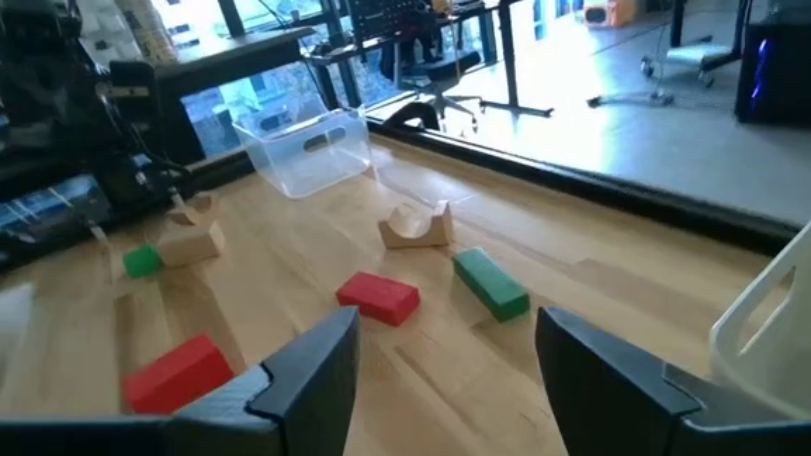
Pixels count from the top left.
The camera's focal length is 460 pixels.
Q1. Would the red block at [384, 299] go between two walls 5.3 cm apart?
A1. yes

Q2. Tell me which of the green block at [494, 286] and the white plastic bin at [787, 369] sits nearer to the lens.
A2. Going with the white plastic bin.

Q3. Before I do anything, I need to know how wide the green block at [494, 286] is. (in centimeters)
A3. Best guess: 2.5 cm.

